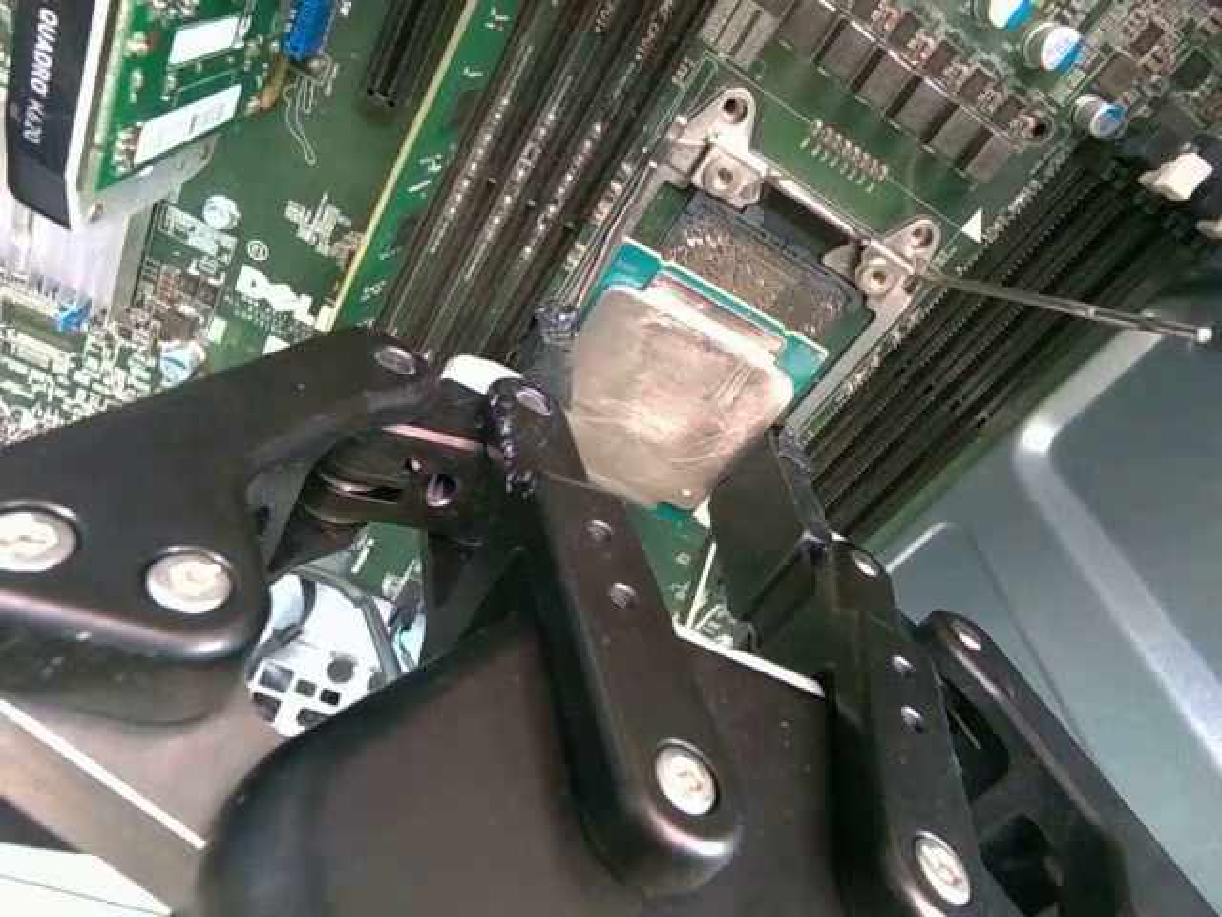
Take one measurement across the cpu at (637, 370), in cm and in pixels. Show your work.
Real size ~ 4.1 cm
Edge pixels: (572, 331), (750, 439)
Apparent size = sqrt((750 - 572)**2 + (439 - 331)**2) = 208 px
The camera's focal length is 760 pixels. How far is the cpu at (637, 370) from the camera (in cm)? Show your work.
Distance = focal length * real size / apparent size = 760 * 4.1 / 208 = 15.0 cm
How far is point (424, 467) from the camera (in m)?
0.106
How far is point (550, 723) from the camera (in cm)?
6.9
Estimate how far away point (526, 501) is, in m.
0.091
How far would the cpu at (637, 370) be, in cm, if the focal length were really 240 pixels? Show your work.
Distance = focal length * real size / apparent size = 240 * 4.1 / 208 = 4.7 cm
